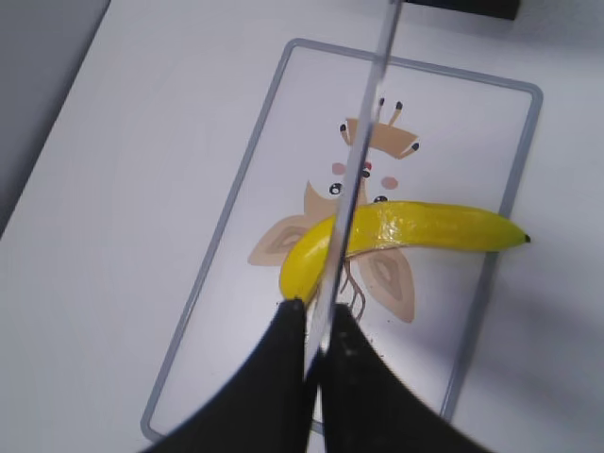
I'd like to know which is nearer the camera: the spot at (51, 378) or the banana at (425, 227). the banana at (425, 227)
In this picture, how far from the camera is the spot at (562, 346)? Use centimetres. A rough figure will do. around 32 centimetres
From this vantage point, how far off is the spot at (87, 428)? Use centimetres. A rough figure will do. around 40 centimetres
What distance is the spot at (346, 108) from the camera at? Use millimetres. around 388 millimetres
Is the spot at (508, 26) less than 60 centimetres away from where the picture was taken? yes
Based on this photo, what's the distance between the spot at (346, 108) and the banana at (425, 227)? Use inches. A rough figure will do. around 5 inches
